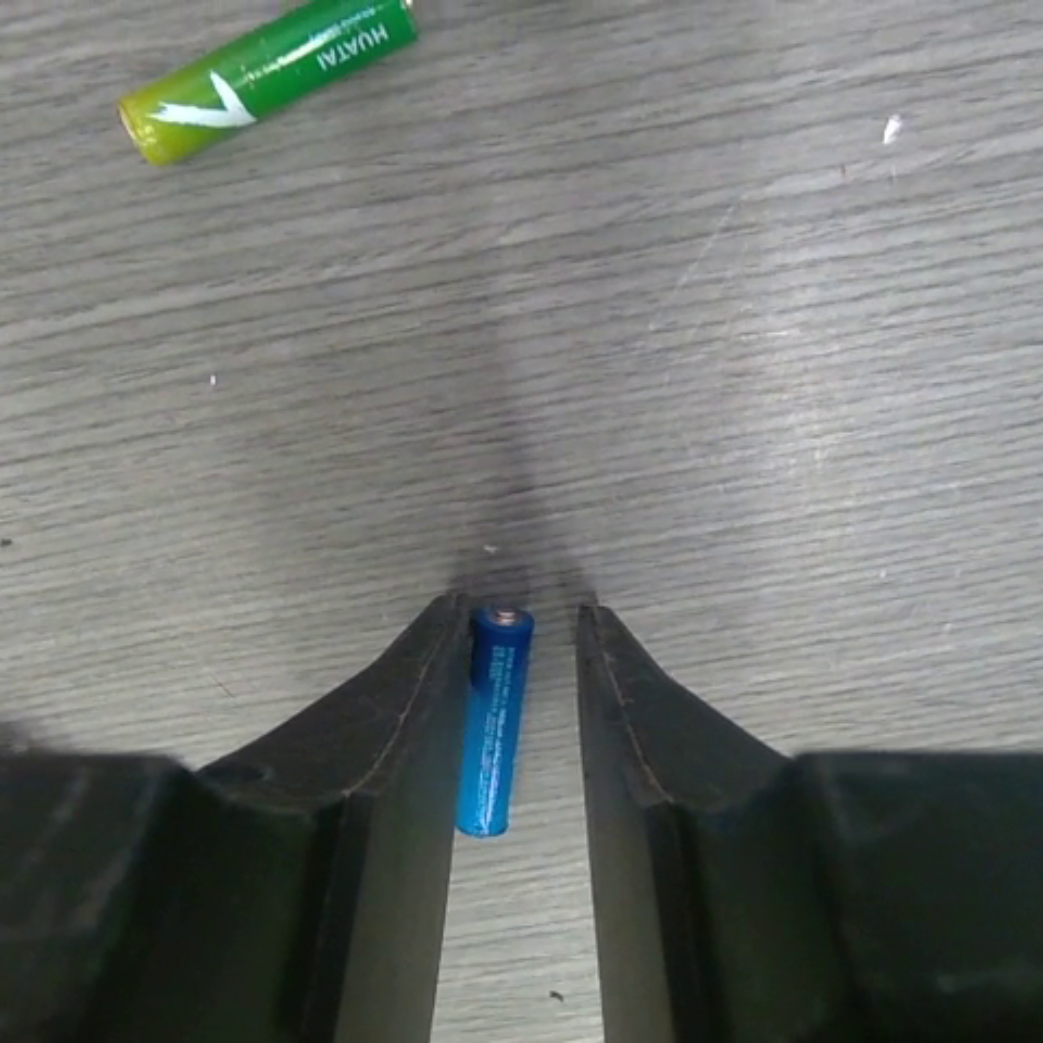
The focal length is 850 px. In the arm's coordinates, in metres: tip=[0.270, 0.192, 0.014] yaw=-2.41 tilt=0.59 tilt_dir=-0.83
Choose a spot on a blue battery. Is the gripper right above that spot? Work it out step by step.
Blue battery: at (500, 629)
Going straight down, the gripper lands at: (519, 623)
Error right in the picture ≈ -0.004 m
Error up in the picture ≈ 0.001 m
Picture right, in the arm's axes = (cos(yaw), sin(yaw)) = (cos(-2.41), sin(-2.41)) = (-0.744, -0.668)
Picture up, in the arm's axes = (-sin(yaw), cos(yaw)) = (0.668, -0.744)
Move = error right × picture right + error up × picture up = -0.004 × (-0.744, -0.668) + 0.001 × (0.668, -0.744) = (0.004, 0.002) m
Goal = tip + move = (0.270, 0.192) + (0.004, 0.002) = (0.274, 0.194) m
Length of the move = √(0.004² + 0.002²) = 0.004 m
Lined up (within 0.02 m)? 0.004 < 0.02, so yes
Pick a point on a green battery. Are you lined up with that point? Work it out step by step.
Green battery: at (322, 42)
Going straight down, the gripper lands at: (519, 623)
Error right in the picture ≈ -0.027 m
Error up in the picture ≈ 0.089 m
Picture right, in the arm's axes = (cos(yaw), sin(yaw)) = (cos(-2.41), sin(-2.41)) = (-0.744, -0.668)
Picture up, in the arm's axes = (-sin(yaw), cos(yaw)) = (0.668, -0.744)
Move = error right × picture right + error up × picture up = -0.027 × (-0.744, -0.668) + 0.089 × (0.668, -0.744) = (0.080, -0.048) m
Goal = tip + move = (0.270, 0.192) + (0.080, -0.048) = (0.350, 0.144) m
Length of the move = √(0.080² + (-0.048)²) = 0.093 m
Lined up (within 0.02 m)? 0.093 ≥ 0.02, so no
